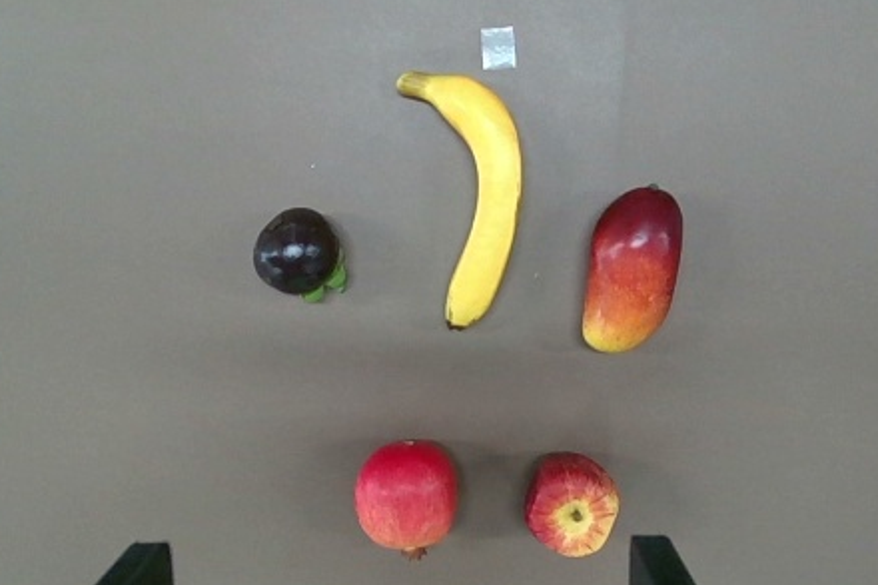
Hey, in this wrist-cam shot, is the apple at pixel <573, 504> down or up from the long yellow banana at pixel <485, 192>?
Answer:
down
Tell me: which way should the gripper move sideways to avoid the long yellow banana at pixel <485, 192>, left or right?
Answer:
left
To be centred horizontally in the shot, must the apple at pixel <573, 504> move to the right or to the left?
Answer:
left
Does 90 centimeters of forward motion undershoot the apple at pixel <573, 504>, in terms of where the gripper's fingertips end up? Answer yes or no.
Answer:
no
